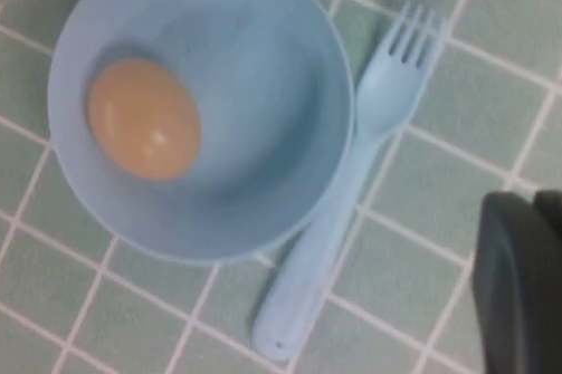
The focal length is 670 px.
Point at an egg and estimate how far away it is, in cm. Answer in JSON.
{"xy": [144, 117], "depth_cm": 26.9}
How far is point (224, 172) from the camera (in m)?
0.299
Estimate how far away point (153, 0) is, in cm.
29.3
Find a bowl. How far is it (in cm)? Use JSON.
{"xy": [265, 39], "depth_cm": 29.6}
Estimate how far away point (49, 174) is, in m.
0.317
